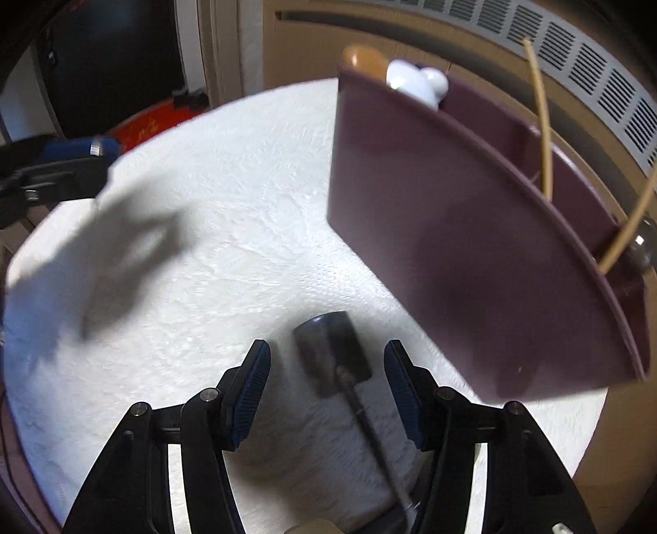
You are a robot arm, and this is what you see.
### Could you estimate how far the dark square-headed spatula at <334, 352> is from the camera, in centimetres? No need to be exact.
12 cm

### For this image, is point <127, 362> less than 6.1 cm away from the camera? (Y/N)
N

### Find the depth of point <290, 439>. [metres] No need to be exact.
0.10 m

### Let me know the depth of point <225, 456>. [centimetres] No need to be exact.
9 cm

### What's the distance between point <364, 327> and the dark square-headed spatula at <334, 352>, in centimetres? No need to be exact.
2 cm

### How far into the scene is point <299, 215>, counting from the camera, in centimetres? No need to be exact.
16 cm

